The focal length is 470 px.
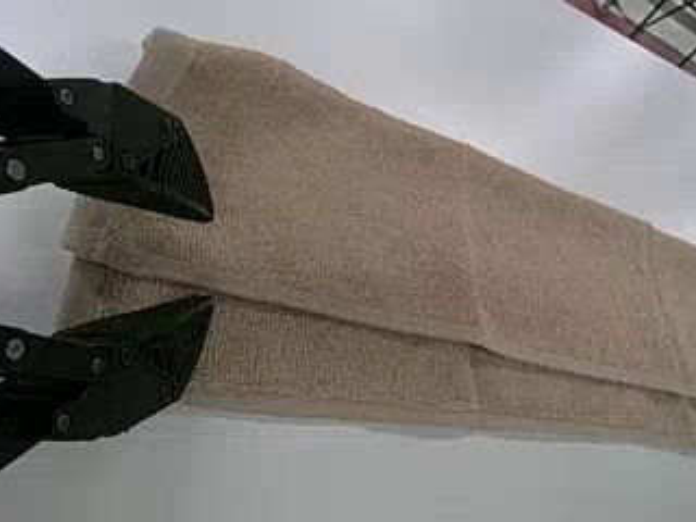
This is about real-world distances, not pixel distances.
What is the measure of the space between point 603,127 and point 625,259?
0.17 metres

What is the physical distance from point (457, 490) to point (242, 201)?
0.17m

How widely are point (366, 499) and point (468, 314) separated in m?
0.11

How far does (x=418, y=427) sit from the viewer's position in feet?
0.74

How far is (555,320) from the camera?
298mm

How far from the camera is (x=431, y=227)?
277mm

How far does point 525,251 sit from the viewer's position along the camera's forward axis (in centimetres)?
31.1

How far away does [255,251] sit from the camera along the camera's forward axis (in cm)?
21.3

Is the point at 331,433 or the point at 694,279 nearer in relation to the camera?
the point at 331,433

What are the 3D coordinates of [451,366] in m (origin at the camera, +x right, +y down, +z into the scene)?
(0.055, 0.056, 0.248)

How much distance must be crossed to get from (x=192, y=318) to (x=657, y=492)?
0.30 metres

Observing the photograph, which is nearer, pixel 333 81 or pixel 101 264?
pixel 101 264

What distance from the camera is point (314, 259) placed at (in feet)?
0.76

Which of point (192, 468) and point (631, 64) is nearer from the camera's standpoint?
point (192, 468)

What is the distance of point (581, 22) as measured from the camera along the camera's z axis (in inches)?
21.95

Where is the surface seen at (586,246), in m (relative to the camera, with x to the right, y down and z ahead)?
(0.179, -0.011, 0.344)

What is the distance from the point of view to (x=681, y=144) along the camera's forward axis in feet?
1.77

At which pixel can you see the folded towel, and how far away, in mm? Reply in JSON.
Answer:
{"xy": [370, 251], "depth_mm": 251}
